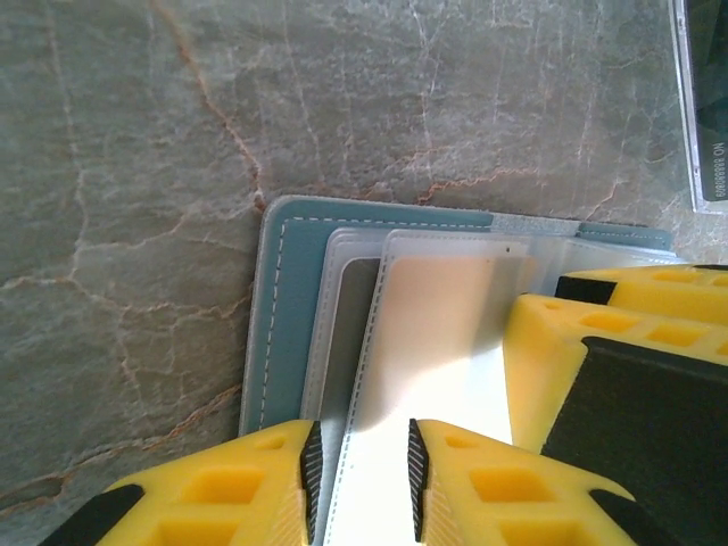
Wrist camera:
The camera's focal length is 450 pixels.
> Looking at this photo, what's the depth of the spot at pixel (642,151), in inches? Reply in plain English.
The depth of the spot at pixel (642,151) is 5.6 inches.
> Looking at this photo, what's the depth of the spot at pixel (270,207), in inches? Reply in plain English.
The depth of the spot at pixel (270,207) is 3.1 inches.
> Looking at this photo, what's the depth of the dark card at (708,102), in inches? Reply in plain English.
The depth of the dark card at (708,102) is 5.6 inches.
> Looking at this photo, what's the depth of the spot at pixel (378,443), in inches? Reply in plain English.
The depth of the spot at pixel (378,443) is 4.4 inches.
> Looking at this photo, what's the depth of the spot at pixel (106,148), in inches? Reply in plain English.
The depth of the spot at pixel (106,148) is 2.5 inches.
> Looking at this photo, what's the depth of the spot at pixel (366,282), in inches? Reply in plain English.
The depth of the spot at pixel (366,282) is 3.7 inches.
